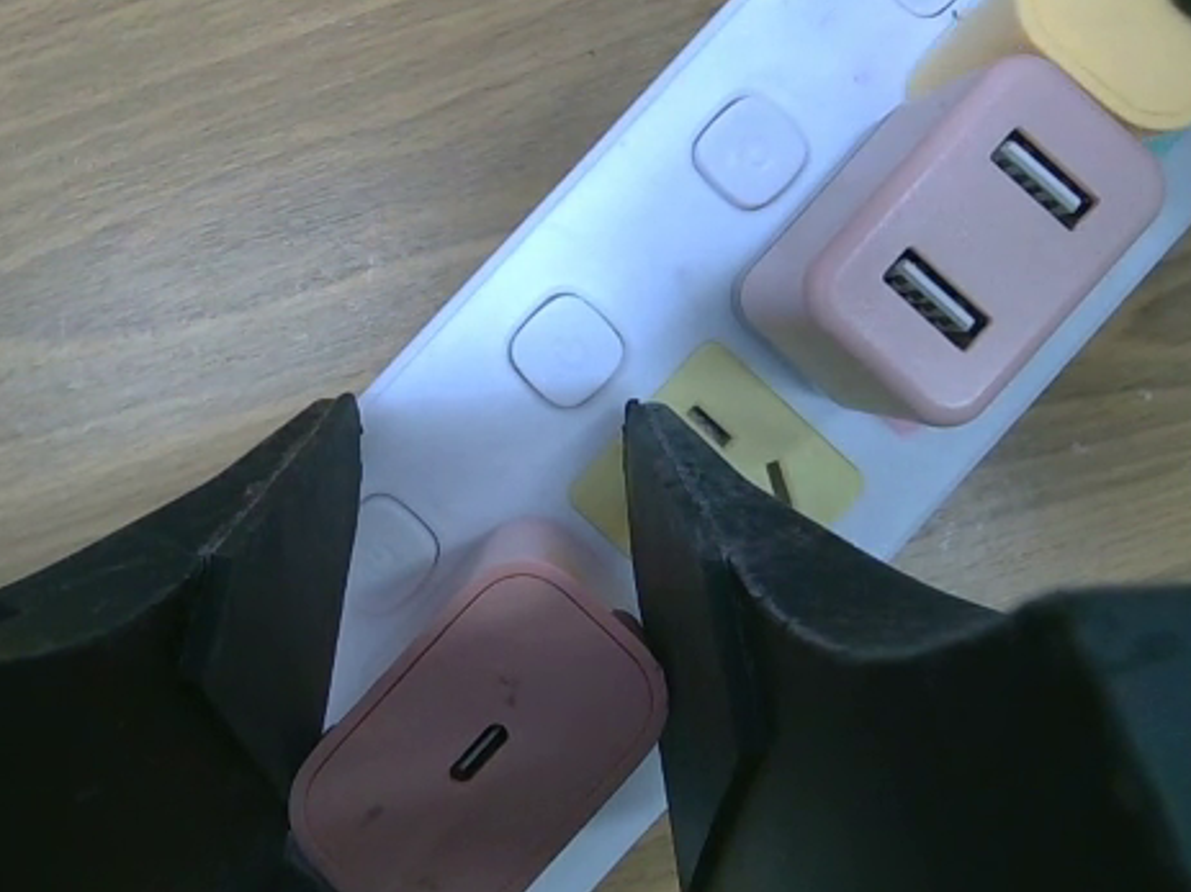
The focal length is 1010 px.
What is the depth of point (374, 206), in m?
0.18
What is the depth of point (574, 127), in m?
0.18
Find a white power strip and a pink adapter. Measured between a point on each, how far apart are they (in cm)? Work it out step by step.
White power strip: pixel (646, 250), depth ≈ 15.4 cm
Pink adapter: pixel (520, 708), depth ≈ 10.8 cm
Offset across the image ≈ 5.5 cm
Depth offset = 15.4 − 10.8 = 4.6 cm
Straight-line distance = √(offset across the image² + depth offset²) = √(5.5² + 4.6²) = 7.2 cm
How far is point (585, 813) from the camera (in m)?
0.11
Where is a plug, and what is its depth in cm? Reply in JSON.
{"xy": [1086, 1], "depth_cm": 11.3}
